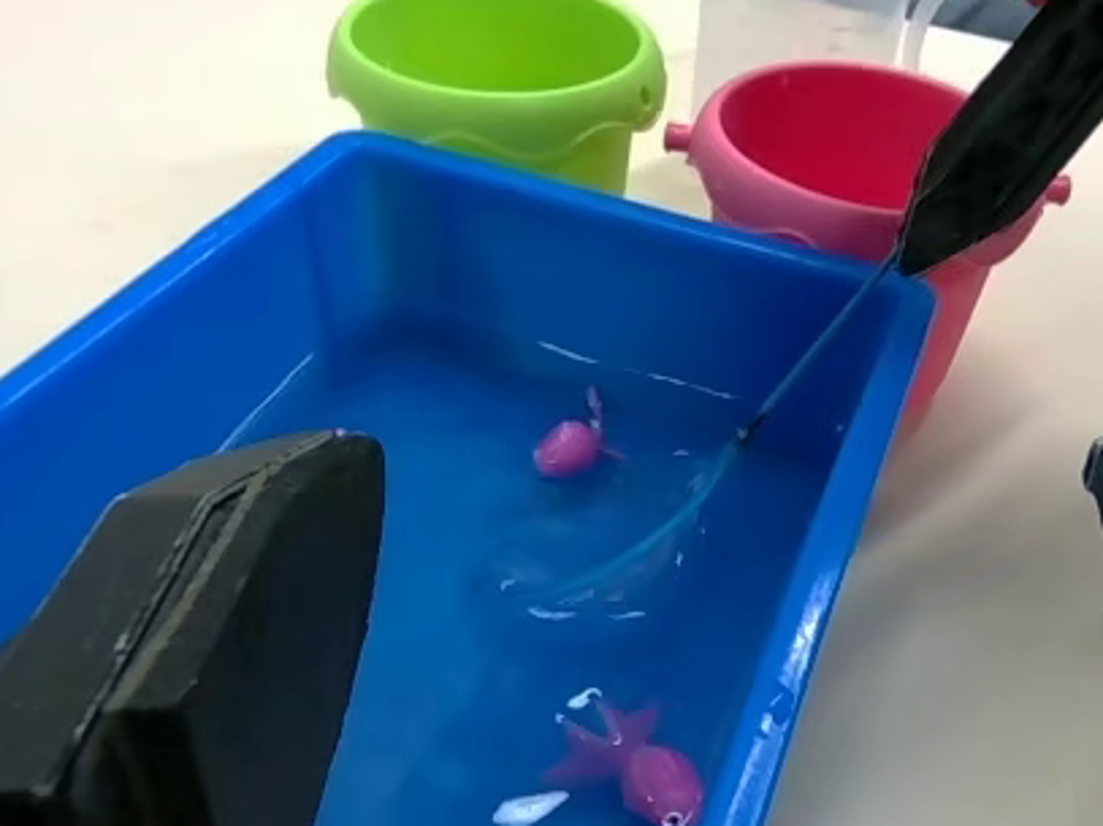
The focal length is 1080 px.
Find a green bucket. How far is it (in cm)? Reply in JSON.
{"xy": [565, 60], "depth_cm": 43.7}
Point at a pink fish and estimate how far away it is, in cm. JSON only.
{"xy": [662, 784], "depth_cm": 25.9}
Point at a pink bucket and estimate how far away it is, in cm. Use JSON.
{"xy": [806, 153], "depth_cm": 40.6}
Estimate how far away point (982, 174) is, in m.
0.27
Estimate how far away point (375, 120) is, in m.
0.37
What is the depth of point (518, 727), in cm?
26.9
